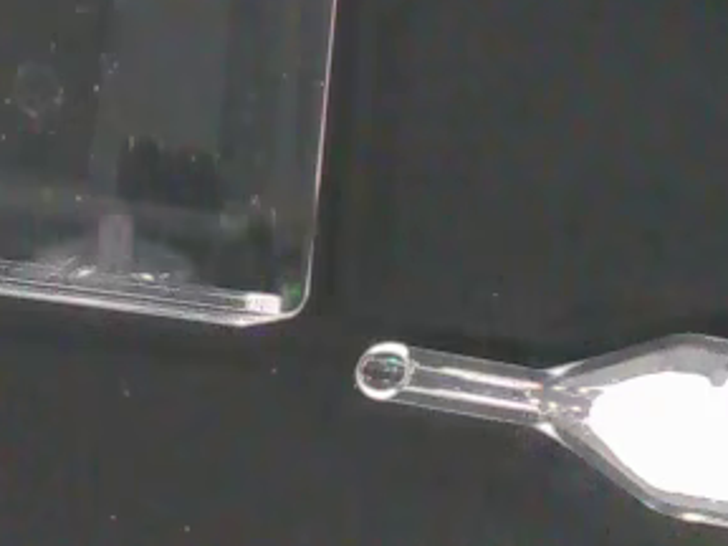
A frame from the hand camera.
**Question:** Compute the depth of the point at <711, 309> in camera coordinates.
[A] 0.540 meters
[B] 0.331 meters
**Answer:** B

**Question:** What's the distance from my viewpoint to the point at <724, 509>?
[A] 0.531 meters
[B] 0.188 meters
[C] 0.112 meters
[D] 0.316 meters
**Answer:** D

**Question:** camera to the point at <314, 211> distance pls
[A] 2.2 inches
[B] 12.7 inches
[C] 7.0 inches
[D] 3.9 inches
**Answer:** B

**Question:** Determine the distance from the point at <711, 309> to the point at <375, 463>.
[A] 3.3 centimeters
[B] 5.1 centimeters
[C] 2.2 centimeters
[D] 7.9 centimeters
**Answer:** D

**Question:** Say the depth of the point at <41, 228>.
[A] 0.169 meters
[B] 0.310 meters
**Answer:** B

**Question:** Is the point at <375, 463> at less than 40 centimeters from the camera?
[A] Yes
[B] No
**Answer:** A

